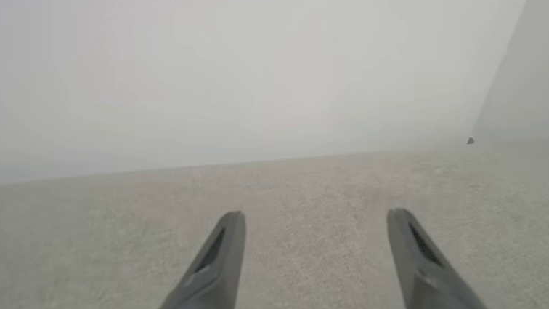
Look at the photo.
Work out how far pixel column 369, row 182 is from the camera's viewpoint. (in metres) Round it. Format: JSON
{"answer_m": 0.37}

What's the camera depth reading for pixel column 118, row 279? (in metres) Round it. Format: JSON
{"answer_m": 0.25}

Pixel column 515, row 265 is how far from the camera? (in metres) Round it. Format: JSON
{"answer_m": 0.26}

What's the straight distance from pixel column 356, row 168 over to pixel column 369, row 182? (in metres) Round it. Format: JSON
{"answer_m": 0.03}

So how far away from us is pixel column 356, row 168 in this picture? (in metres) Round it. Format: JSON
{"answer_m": 0.39}

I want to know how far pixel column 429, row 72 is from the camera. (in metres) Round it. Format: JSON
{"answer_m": 0.60}

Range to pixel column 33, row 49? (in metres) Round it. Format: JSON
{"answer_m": 0.40}

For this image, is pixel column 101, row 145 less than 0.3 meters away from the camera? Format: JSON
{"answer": false}

